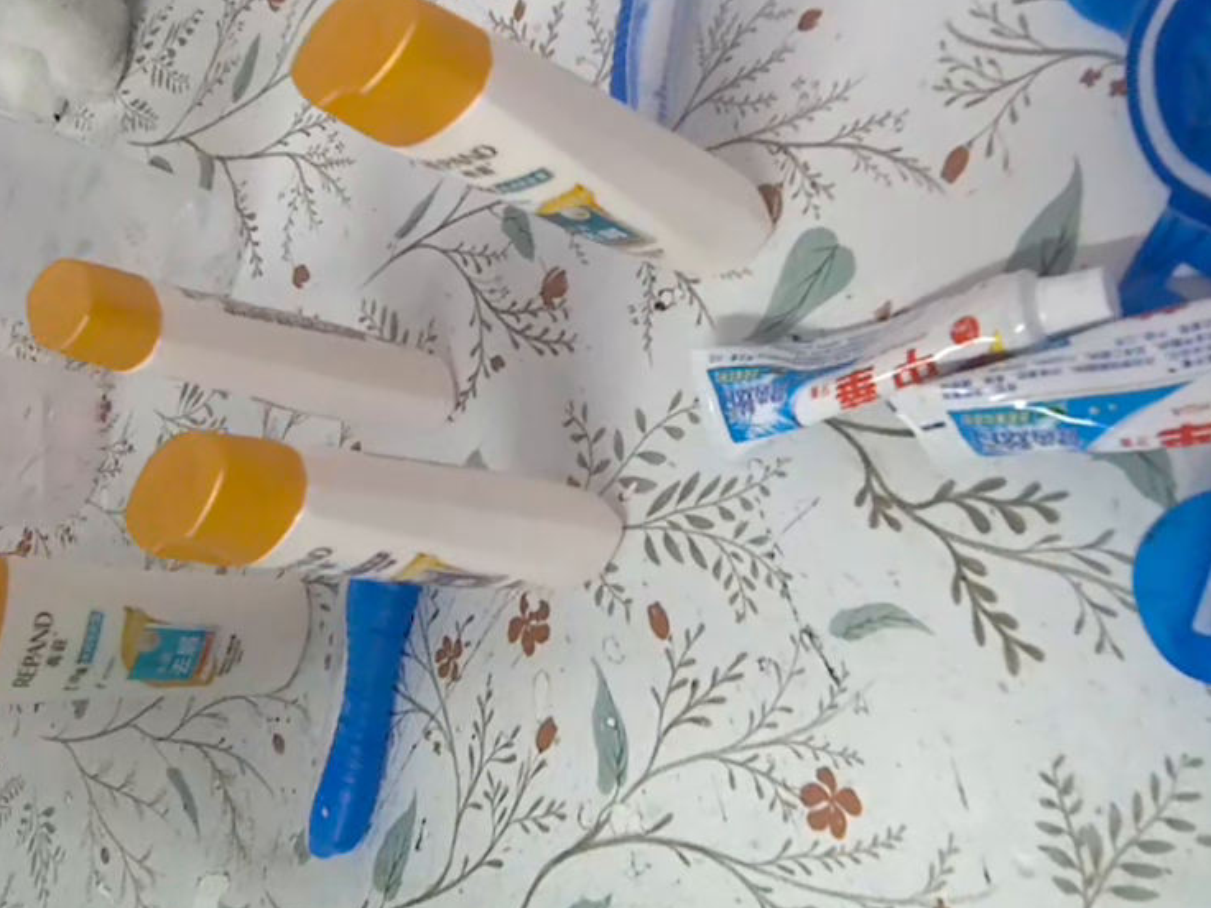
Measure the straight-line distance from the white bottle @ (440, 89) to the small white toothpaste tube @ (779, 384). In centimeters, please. 9.9 cm
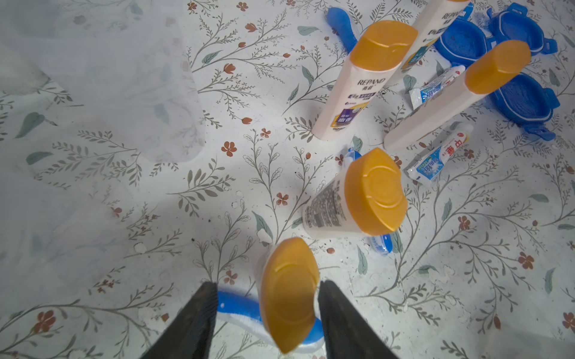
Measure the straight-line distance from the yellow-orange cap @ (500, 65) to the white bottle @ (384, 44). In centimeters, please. 8.2 cm
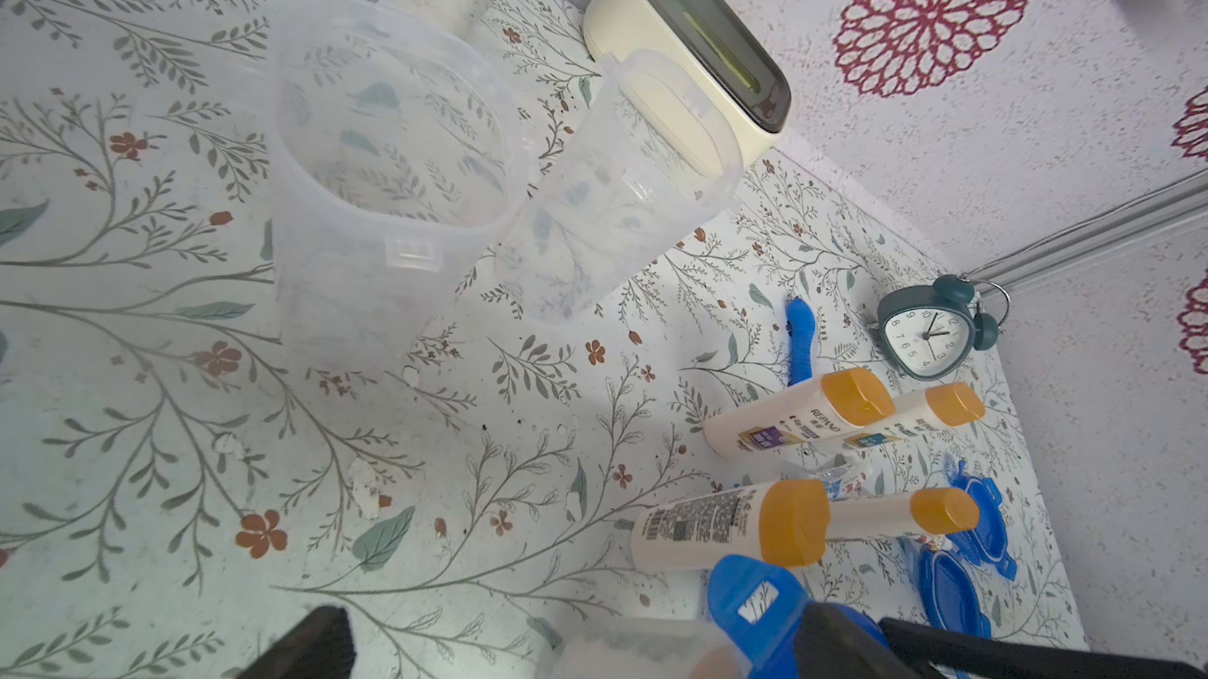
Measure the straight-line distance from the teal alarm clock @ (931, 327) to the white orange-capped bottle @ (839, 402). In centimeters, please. 30.9 cm
